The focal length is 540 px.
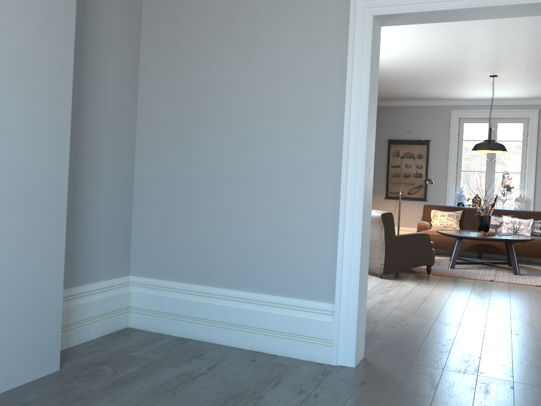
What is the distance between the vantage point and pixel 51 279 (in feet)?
9.30

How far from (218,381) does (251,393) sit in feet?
0.74

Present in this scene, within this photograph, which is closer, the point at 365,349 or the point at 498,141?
the point at 365,349

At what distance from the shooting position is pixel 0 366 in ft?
8.46

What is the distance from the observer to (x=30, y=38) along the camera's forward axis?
260 cm

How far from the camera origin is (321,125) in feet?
10.8

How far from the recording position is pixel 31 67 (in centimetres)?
262

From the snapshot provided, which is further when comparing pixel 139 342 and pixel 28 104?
pixel 139 342

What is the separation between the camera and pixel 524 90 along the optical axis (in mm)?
8540

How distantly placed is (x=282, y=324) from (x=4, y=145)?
1857 millimetres

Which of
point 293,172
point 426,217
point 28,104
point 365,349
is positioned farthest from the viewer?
point 426,217

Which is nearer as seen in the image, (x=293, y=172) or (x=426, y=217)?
(x=293, y=172)

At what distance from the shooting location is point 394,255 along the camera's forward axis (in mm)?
6388

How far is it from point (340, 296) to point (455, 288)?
3247 millimetres

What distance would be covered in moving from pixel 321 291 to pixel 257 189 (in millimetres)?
757

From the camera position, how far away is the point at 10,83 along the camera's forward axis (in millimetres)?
2517

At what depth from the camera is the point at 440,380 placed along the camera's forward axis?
305cm

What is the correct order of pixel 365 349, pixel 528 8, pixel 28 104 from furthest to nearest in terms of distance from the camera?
pixel 365 349 > pixel 528 8 > pixel 28 104

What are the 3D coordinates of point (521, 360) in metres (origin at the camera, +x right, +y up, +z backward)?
(1.61, -1.01, -3.50)

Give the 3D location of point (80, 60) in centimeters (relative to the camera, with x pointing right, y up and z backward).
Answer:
(-116, 87, -329)

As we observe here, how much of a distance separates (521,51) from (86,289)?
17.9 ft

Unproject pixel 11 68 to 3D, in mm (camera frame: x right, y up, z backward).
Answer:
(-1209, 628, -2516)

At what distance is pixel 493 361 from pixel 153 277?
2.30 m
